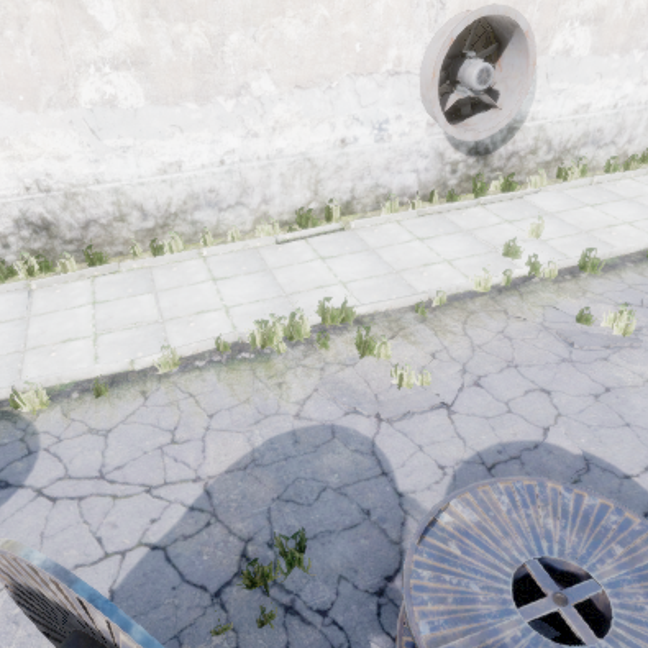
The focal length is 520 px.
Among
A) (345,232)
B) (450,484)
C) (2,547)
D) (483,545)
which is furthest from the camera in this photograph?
(345,232)

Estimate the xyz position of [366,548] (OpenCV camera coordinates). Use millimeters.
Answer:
(391, 2099, 4689)

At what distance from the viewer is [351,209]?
450 inches

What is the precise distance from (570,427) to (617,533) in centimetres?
227

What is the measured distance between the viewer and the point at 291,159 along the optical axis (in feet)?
34.3

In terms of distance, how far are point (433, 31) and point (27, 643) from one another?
1100cm

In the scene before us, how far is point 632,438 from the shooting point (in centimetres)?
577

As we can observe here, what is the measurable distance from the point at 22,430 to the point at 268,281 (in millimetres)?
4459

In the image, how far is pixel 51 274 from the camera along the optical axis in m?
9.61

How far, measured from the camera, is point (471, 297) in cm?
844

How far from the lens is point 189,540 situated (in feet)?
15.8

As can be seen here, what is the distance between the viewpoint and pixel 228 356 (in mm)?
7300

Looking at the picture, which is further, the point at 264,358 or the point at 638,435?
the point at 264,358

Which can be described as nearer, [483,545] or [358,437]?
[483,545]

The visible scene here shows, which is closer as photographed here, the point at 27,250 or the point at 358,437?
the point at 358,437

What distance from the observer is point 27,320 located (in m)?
8.29

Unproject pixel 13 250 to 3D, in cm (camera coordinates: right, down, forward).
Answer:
(-554, -127, 943)

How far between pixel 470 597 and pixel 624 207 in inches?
409

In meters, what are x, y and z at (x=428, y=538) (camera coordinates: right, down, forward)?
(0.78, 1.61, 3.78)

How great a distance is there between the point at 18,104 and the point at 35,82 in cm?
42

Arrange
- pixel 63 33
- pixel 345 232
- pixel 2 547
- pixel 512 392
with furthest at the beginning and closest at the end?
pixel 345 232 > pixel 63 33 > pixel 512 392 > pixel 2 547

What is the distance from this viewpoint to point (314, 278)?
917 centimetres

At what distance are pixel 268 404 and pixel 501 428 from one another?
2770 mm
